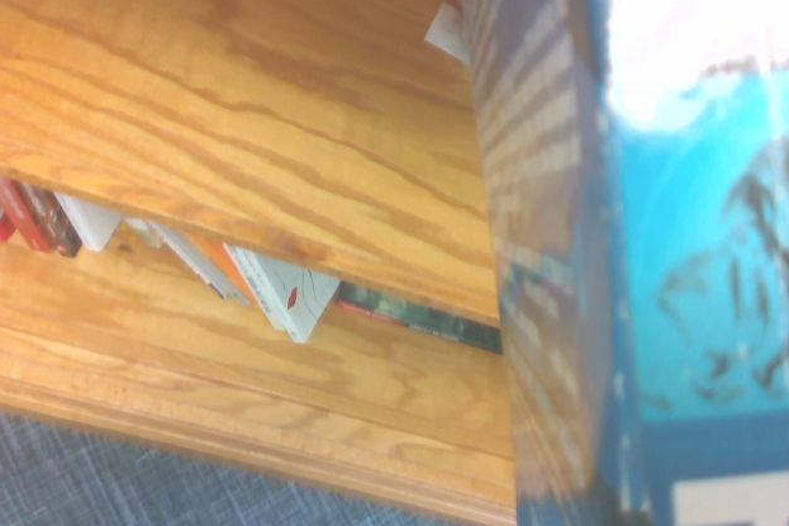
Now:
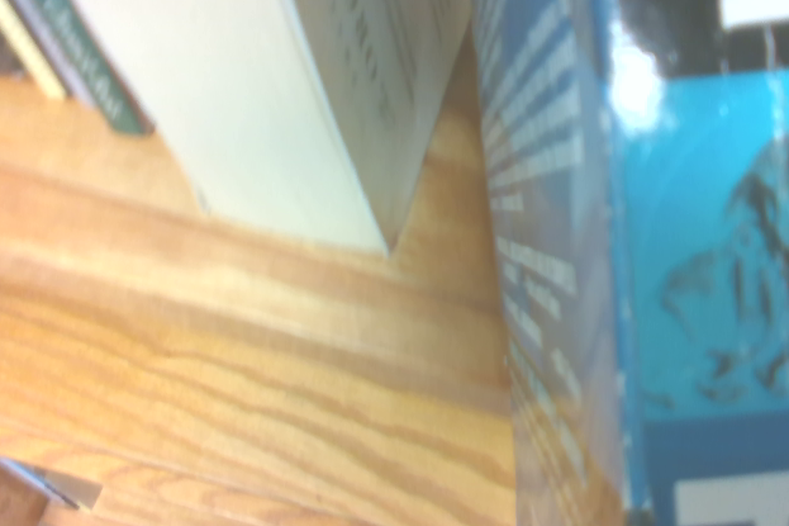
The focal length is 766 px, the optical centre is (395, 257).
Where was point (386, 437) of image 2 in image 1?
[220, 145]
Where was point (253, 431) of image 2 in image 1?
[97, 127]
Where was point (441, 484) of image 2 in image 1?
[266, 184]
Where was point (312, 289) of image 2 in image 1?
out of view
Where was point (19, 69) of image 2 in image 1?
out of view
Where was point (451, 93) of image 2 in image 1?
out of view
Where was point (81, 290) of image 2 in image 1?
out of view
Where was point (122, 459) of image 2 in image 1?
out of view
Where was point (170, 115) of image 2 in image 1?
out of view
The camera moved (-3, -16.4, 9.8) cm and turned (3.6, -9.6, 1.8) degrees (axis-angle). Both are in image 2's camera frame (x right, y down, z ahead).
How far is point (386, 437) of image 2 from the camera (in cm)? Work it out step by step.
Match in image 1: (220, 145)
Lens distortion: small
Without the rotation = (220, 145) rotated by (-3.6, 9.6, -1.8) degrees = (349, 199)
Parallax in y = 199 - 437 = -238 px
Pixels from centre = 199 - 257 = -58 px
Depth = (focal length * move down - pixels from centre * move ahead) / parallax = (766 * (-16.4) - (-58) * 9.8) / (-238) = (-12562.4 - (-568.4)) / (-238) = -11994 / (-238) = 50.4 cm
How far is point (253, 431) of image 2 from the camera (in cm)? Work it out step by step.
Match in image 1: (97, 127)
Lens distortion: small
Without the rotation = (97, 127) rotated by (-3.6, 9.6, -1.8) degrees = (236, 188)
Parallax in y = 188 - 431 = -243 px
Pixels from centre = 188 - 257 = -69 px
Depth = (focal length * move down - pixels from centre * move ahead) / parallax = (766 * (-16.4) - (-69) * 9.8) / (-243) = (-12562.4 - (-676.2)) / (-243) = -11886.2 / (-243) = 48.9 cm
